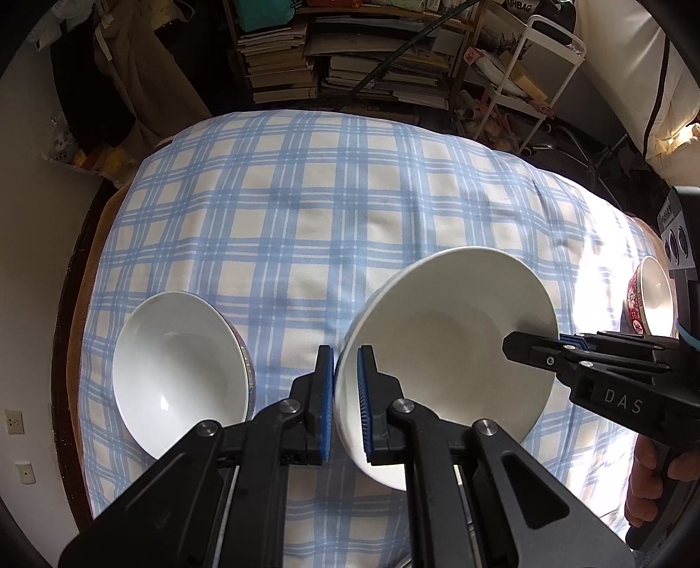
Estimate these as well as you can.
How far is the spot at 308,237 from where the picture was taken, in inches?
roughly 8.2 in
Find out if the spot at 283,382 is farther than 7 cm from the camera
yes
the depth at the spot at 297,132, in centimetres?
roughly 25.0 cm
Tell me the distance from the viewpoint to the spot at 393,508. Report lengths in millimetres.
roughly 150 mm
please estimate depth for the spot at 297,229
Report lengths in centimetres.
roughly 21.2 cm
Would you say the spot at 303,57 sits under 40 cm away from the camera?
no
